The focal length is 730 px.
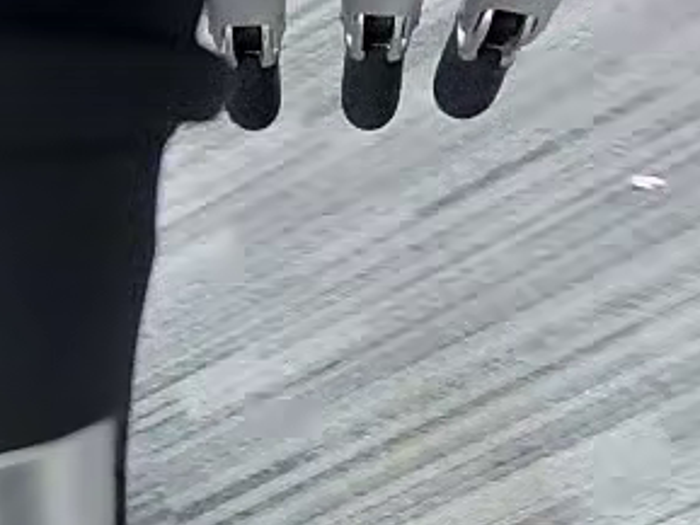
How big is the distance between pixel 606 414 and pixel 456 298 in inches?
5.52

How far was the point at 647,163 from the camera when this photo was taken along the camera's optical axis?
0.61m

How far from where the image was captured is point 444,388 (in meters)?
0.59

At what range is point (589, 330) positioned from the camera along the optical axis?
0.59 meters

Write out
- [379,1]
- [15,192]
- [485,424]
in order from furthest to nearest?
1. [485,424]
2. [379,1]
3. [15,192]

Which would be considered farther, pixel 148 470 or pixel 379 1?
pixel 148 470

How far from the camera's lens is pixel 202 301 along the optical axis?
62.1cm

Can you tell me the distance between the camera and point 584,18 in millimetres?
645

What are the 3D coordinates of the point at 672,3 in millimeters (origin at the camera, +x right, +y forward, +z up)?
(264, 640, 215)

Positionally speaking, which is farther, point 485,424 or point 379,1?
point 485,424

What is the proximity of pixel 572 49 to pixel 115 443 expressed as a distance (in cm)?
64.4

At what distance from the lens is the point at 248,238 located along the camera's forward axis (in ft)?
2.07

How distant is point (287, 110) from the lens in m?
0.66

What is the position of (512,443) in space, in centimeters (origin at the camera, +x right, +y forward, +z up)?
(12.2, 57.3, -14.0)

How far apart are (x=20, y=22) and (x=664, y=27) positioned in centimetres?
67.8

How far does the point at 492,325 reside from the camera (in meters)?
0.59

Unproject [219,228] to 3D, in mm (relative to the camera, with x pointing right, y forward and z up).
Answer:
(-117, 636, 30)

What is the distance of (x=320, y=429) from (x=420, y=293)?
137 mm

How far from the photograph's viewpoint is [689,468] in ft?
1.84

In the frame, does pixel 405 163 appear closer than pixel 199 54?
No

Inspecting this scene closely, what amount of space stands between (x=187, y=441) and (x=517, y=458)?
263 mm

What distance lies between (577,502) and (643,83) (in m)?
0.34

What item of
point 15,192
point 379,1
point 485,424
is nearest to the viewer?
point 15,192
